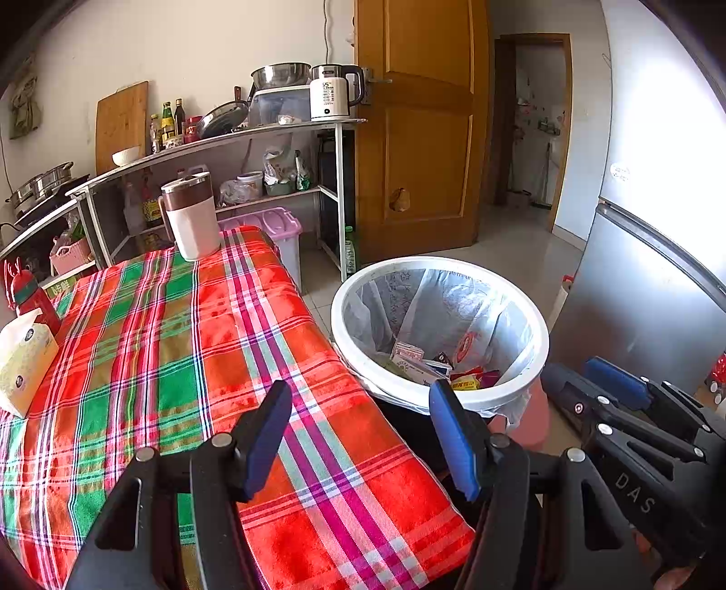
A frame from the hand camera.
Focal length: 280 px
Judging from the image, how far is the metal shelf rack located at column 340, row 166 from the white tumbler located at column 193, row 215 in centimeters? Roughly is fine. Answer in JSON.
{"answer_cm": 75}

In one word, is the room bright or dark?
Bright

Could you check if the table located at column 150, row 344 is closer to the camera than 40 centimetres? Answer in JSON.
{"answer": true}

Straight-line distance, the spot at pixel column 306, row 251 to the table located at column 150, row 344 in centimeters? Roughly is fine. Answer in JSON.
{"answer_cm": 134}

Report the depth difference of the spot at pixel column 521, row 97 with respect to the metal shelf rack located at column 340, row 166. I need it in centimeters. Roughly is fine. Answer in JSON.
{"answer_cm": 106}

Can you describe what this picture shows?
A kitchen or dining area seen past black gripper fingers, with a plaid-covered table, a lined white bin, shelves of kitchenware, a wooden door and a silver fridge.

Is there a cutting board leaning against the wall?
Yes, a wooden board is propped against the wall above the shelves.

